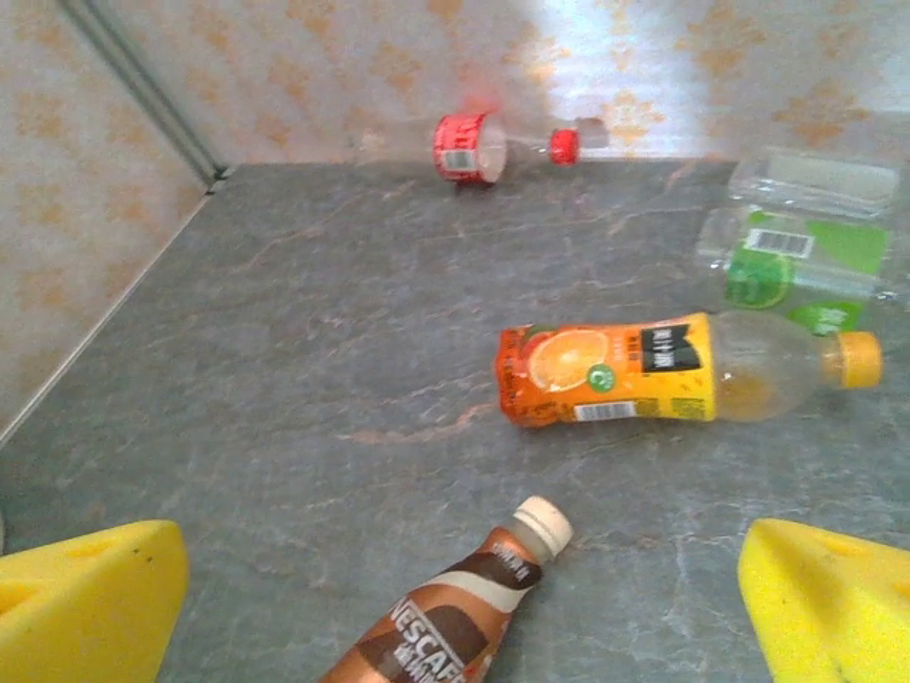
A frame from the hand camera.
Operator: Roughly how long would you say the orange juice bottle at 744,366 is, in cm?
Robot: 20.3
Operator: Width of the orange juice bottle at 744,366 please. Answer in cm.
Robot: 5.8
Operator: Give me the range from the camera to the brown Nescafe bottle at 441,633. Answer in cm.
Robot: 26.1
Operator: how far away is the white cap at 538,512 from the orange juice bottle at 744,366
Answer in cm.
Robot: 13.6
